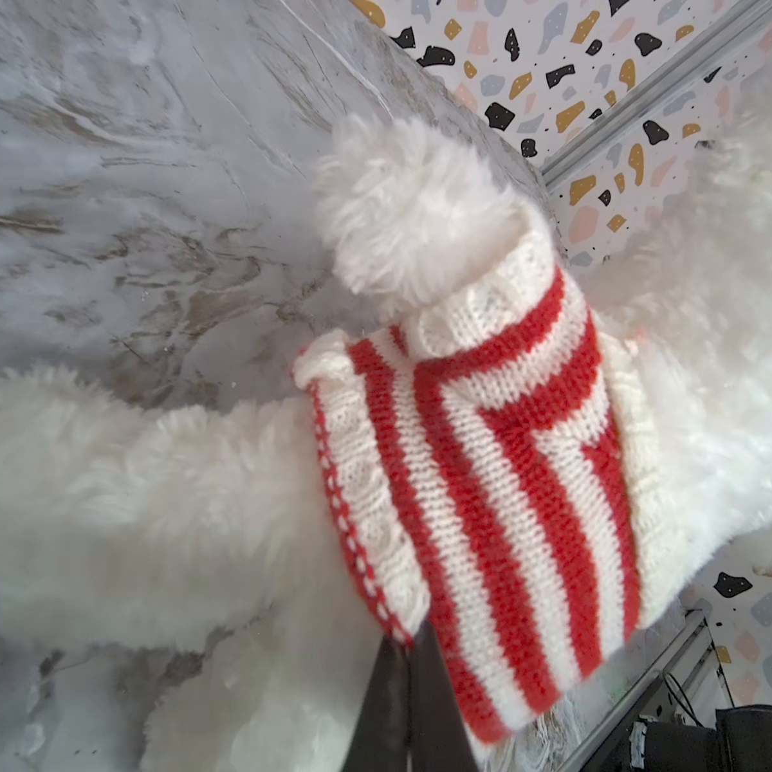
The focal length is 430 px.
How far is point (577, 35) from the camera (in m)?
0.60
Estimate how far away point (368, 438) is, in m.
0.09
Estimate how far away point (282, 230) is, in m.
0.30
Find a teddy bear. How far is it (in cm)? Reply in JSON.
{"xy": [511, 459], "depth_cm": 8.8}
